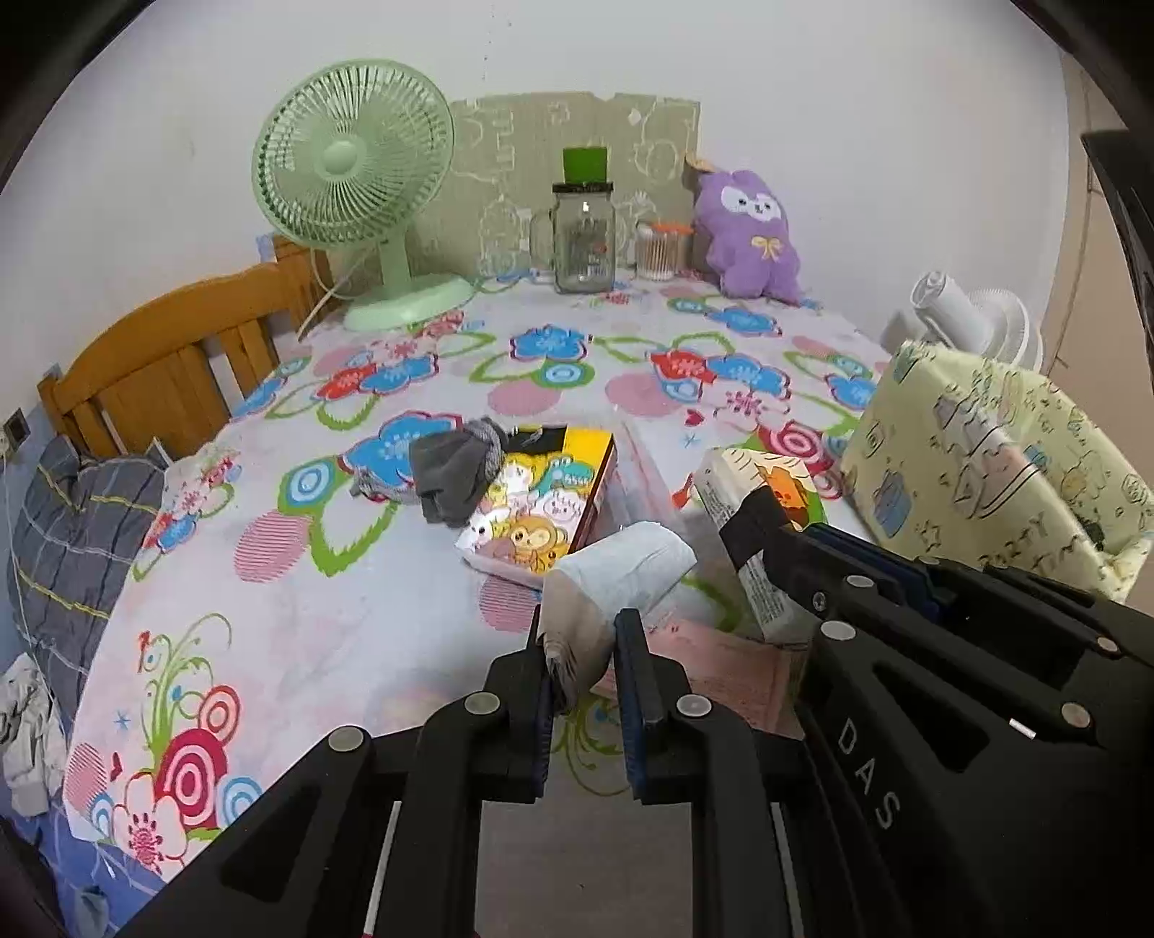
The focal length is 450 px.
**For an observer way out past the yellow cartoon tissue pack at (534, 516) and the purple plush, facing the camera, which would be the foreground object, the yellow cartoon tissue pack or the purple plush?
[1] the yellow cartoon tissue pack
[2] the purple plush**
[2]

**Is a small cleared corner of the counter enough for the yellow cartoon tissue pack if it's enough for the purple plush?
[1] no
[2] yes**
[2]

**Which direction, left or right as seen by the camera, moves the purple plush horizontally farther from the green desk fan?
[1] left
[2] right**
[2]

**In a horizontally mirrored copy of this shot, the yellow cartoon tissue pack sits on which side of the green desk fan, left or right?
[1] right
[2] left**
[2]

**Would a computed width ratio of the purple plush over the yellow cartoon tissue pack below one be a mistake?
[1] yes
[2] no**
[1]

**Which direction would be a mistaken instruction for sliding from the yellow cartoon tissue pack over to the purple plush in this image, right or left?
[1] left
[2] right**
[1]

